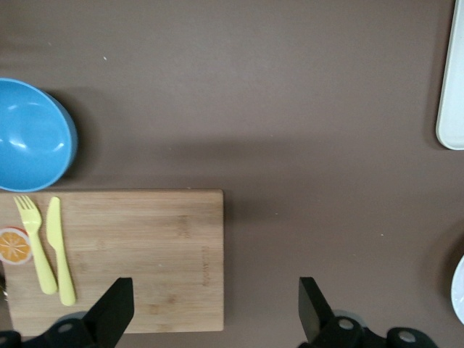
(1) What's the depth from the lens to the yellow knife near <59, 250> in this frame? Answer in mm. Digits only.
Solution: 405
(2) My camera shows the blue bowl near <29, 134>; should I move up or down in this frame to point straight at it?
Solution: up
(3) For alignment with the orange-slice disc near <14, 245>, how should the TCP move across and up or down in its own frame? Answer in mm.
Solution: left: 304, down: 56
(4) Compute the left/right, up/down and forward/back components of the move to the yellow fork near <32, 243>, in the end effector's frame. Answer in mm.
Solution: left: 276, down: 52, forward: 226
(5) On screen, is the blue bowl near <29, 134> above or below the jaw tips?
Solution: above
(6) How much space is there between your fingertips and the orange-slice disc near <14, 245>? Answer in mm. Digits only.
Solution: 386
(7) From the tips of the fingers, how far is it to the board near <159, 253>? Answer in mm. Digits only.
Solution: 278
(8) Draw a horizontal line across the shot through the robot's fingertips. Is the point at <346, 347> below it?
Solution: yes
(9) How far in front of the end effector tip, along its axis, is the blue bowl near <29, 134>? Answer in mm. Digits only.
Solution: 210
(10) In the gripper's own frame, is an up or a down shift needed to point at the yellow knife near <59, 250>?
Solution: down
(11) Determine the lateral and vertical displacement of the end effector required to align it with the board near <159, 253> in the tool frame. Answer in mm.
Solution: left: 101, down: 73
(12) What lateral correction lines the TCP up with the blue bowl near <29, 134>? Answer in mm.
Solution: left: 259
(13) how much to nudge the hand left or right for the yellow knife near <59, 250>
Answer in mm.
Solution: left: 244
